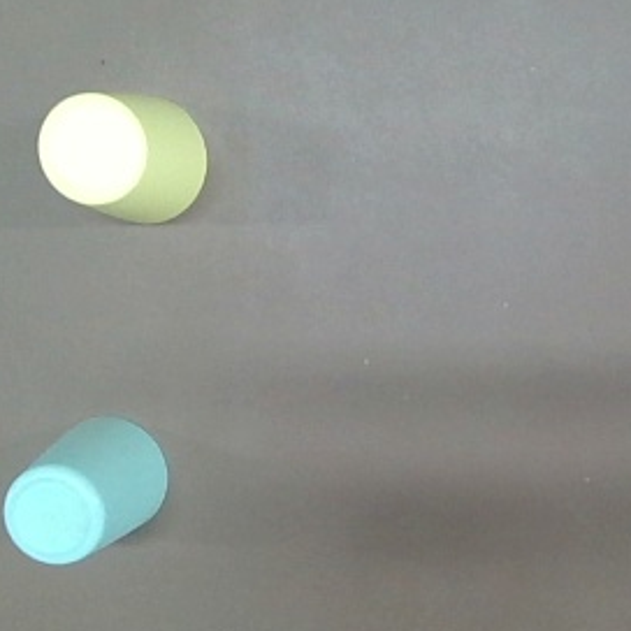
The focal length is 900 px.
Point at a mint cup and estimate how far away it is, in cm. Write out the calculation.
Pixel: (98, 486)
Edges: (16, 544), (153, 441)
Apparent size = sqrt((153 - 16)^2 + (544 - 441)^2) = 171 px
Real size: about 9.9 cm
Depth = focal length * real size / apparent size = 900 * 9.9 / 171 = 52.1 cm
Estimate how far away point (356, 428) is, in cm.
55.7
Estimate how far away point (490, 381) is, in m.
0.55
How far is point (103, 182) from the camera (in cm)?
45.6
